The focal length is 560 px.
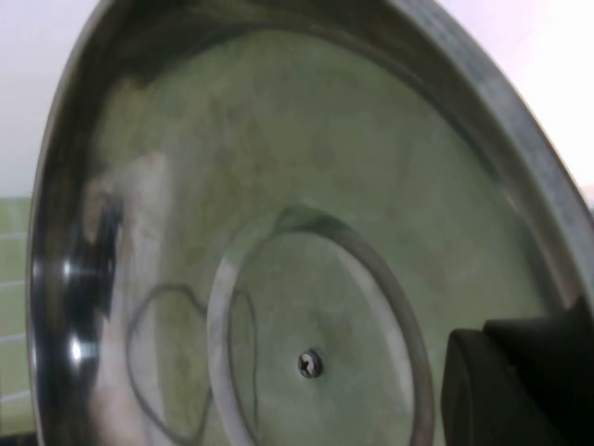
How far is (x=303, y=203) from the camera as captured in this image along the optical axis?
0.637 feet

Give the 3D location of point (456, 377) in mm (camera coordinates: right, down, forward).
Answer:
(29, 27, 102)

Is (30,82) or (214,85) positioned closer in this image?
(214,85)

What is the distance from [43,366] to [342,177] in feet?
0.52

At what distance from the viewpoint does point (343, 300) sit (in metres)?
0.19

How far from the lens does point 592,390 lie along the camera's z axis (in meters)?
0.08

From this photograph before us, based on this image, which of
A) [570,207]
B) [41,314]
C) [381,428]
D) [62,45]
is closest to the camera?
[570,207]

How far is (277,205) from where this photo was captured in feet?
0.67

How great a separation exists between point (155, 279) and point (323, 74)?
12.4cm

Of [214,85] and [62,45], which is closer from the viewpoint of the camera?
[214,85]

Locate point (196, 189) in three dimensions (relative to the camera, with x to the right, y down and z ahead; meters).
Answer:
(-0.039, -0.016, 0.223)

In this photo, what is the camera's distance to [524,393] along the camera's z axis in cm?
8.6

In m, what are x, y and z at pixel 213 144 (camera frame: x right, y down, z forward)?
(-0.030, -0.032, 0.209)

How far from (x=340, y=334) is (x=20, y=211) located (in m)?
0.38

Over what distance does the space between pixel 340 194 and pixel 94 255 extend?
0.404ft

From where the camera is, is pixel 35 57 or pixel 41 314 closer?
pixel 41 314

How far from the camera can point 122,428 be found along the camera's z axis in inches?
9.37

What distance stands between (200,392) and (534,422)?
0.576ft

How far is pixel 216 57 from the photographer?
0.18m

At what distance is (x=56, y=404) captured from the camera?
23.8 cm

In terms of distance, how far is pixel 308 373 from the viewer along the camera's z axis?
203 millimetres

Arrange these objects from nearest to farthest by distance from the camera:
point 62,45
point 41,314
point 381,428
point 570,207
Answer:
point 570,207
point 381,428
point 41,314
point 62,45
